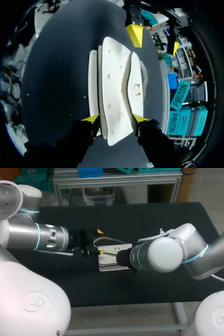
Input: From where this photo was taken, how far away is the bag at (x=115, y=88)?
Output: About 12.6 centimeters
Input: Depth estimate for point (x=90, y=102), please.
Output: About 14.1 centimeters
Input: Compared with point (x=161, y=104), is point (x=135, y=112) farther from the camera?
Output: No
